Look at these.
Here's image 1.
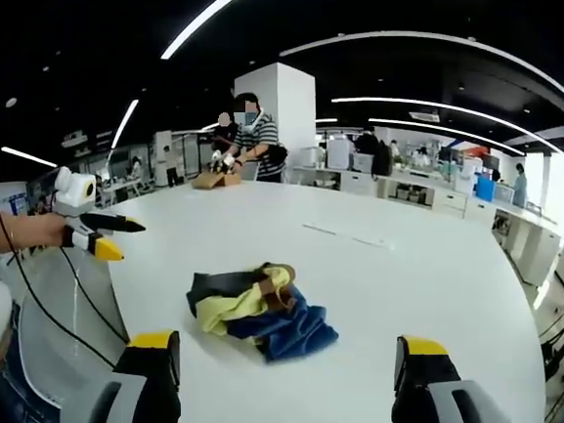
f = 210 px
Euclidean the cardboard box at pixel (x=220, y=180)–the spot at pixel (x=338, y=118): 558 cm.
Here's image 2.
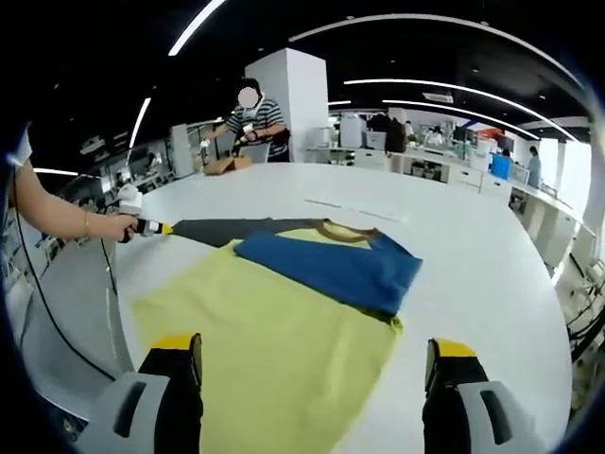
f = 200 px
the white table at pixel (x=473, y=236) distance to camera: 37 cm.
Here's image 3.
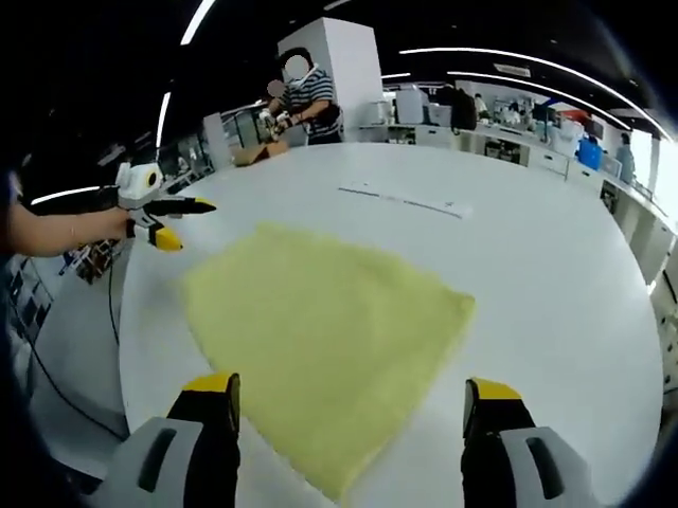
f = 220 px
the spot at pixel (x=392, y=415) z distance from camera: 14 cm.
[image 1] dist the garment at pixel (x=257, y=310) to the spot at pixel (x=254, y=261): 21 cm.
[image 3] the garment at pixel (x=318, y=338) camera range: 20 cm.
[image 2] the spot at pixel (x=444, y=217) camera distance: 47 cm.
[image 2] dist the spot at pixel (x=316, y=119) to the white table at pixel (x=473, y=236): 321 cm.
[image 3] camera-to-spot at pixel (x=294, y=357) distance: 19 cm.
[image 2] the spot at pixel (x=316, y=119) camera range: 284 cm.
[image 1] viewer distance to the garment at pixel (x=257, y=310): 25 cm.
